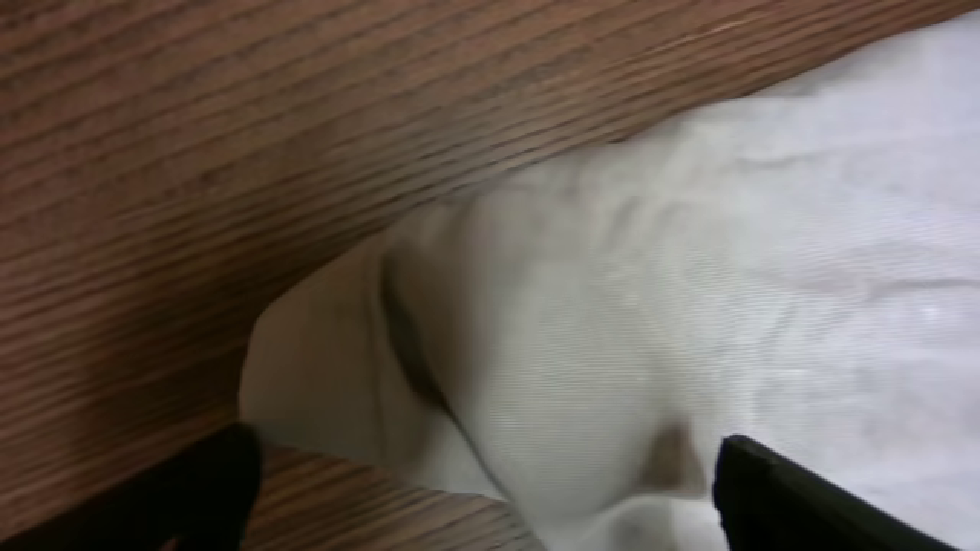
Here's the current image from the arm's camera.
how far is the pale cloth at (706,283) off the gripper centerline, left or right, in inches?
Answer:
Right: 2.2 inches
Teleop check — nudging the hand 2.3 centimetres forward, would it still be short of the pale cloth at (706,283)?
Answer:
Yes
